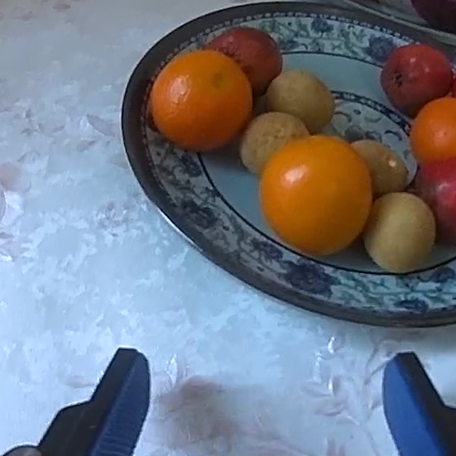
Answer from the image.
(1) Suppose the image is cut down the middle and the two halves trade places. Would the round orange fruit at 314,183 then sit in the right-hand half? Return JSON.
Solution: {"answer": "no"}
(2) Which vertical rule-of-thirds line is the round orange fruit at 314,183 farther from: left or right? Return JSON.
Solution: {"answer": "left"}
